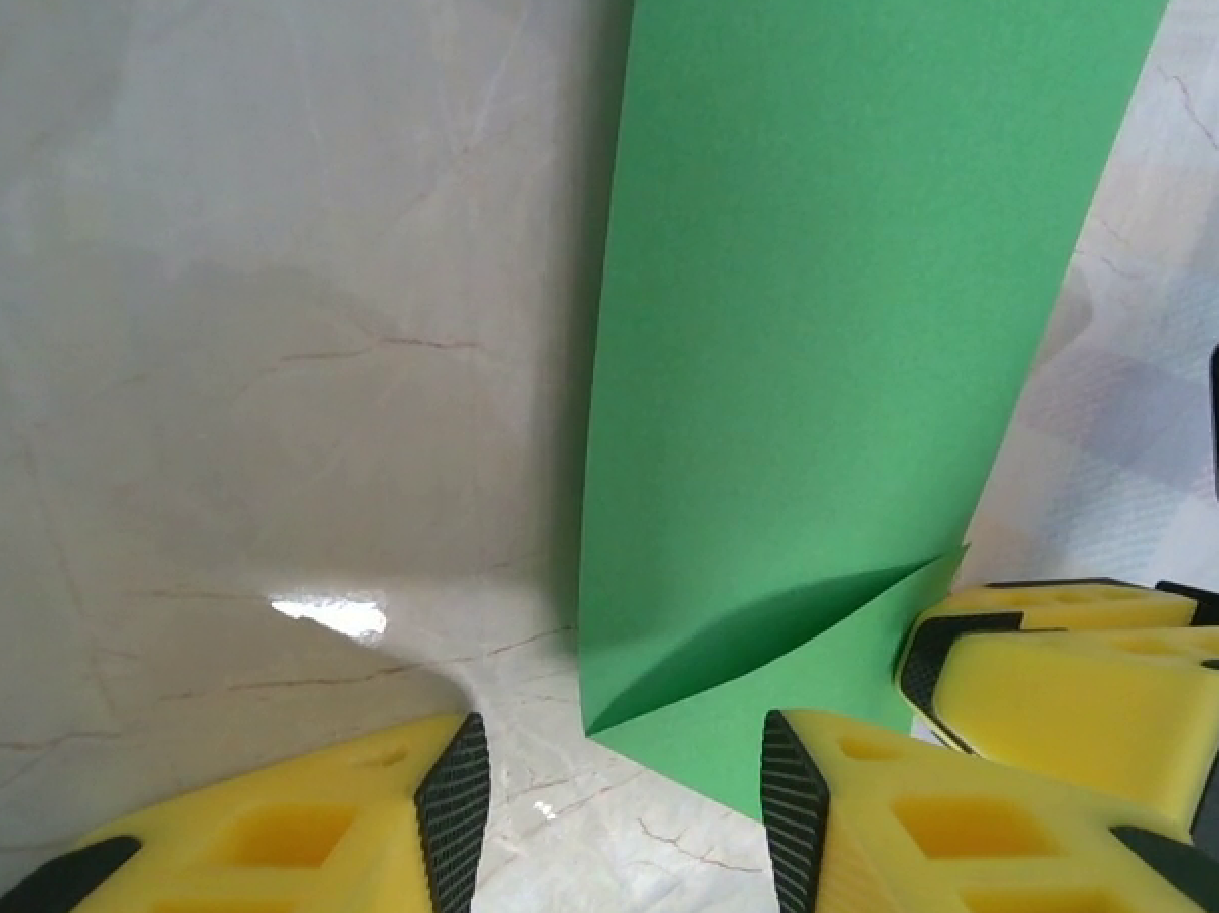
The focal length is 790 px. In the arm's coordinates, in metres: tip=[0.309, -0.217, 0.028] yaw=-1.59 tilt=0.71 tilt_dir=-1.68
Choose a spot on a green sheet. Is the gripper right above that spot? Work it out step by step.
Green sheet: at (863, 147)
Going straight down, the gripper lands at: (574, 706)
Offset right in the picture: about 0.044 m
Offset up in the picture: about 0.062 m
Picture right, in the arm's axes = (cos(yaw), sin(yaw)) = (cos(-1.59), sin(-1.59)) = (-0.019, -1.000)
Picture up, in the arm's axes = (-sin(yaw), cos(yaw)) = (1.000, -0.019)
Move = offset right * picture right + offset up * picture up = 0.044 * (-0.019, -1.000) + 0.062 * (1.000, -0.019) = (0.061, -0.045) m
Goal = tip + move = (0.309, -0.217) + (0.061, -0.045) = (0.370, -0.262) m
Distance to move = sqrt(0.061^2 + (-0.045)^2) = 0.076 m
Lined up (within 0.02 m)? 0.076 >= 0.02, so no
